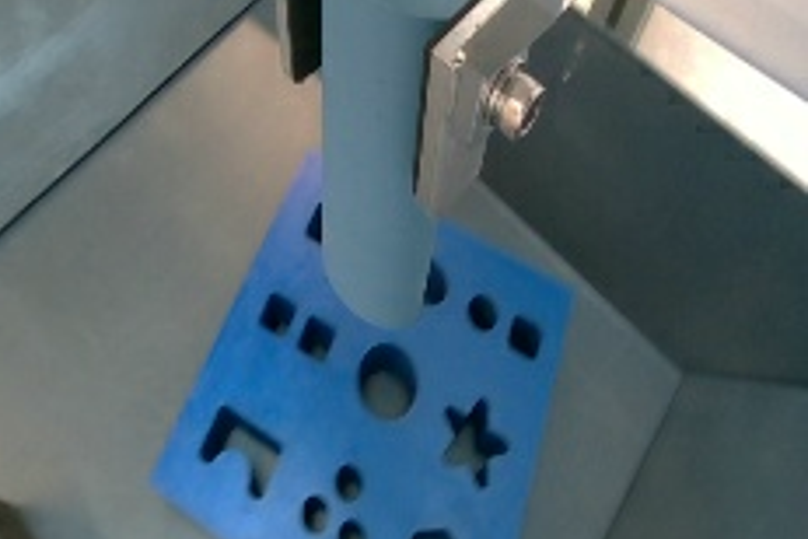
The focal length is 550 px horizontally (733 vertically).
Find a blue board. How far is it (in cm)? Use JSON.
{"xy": [379, 477], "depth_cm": 36.2}
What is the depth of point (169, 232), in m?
0.489
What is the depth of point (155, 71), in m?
0.544
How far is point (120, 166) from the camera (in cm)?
51.6
